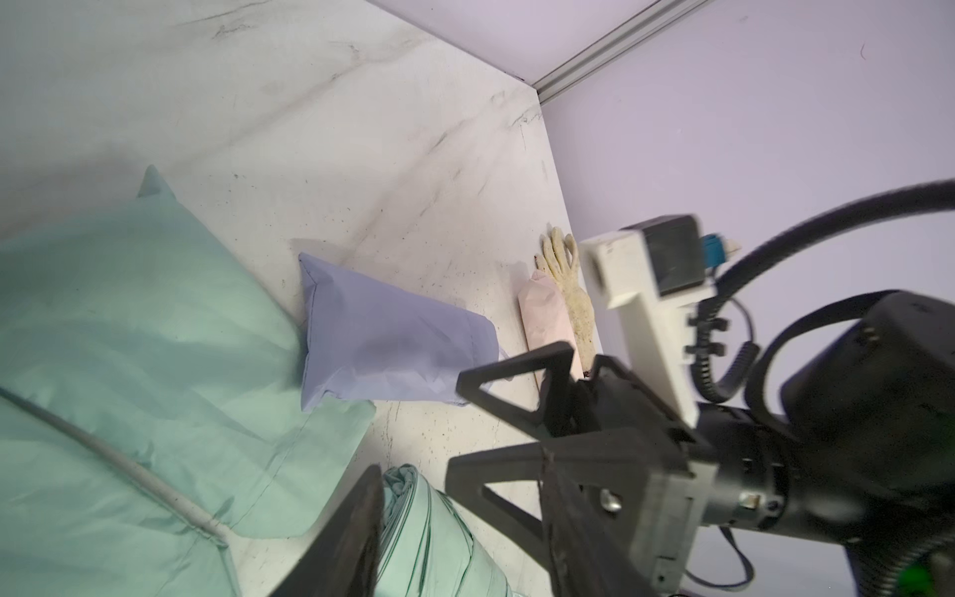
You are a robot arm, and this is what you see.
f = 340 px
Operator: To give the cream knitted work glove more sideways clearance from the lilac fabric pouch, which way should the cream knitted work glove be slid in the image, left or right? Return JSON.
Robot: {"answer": "right"}
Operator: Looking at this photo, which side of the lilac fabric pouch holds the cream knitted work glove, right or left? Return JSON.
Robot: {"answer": "right"}
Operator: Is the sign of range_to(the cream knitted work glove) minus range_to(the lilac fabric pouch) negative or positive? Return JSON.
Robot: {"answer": "positive"}
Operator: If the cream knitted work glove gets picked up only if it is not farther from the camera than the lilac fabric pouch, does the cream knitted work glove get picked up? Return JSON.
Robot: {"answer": "no"}
